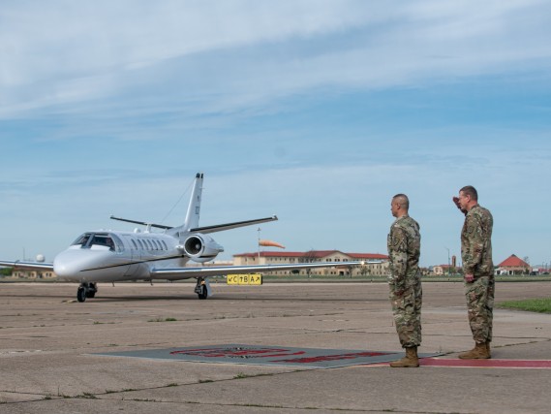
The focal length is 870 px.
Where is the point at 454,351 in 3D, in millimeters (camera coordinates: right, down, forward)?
(2425, 1954, 11780)

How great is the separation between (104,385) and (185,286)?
181 ft

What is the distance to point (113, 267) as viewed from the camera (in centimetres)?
3304

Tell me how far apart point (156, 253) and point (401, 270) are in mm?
27825

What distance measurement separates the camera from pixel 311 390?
795cm

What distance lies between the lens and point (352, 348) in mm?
12213

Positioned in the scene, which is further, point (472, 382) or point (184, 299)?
point (184, 299)

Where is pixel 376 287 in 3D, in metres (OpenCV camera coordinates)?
(6.49, 5.18, 55.98)

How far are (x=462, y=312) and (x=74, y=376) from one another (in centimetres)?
1536

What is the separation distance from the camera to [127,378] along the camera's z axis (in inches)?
343

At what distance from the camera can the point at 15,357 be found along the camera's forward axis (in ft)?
35.5

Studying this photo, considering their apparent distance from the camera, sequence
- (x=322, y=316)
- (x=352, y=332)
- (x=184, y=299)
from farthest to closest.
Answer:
1. (x=184, y=299)
2. (x=322, y=316)
3. (x=352, y=332)

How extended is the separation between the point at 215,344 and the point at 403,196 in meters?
4.03

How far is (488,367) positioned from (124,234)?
26511 mm

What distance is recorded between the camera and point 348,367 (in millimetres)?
9670

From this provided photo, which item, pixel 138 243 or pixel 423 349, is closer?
pixel 423 349

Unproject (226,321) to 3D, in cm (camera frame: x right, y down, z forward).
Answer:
(-106, 245, 1861)

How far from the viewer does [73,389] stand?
7965mm

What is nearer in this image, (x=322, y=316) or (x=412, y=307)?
(x=412, y=307)

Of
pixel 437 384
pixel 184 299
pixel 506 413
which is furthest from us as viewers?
pixel 184 299

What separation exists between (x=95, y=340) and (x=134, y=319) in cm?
595

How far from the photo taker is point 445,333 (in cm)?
1513

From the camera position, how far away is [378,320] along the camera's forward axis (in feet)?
61.7
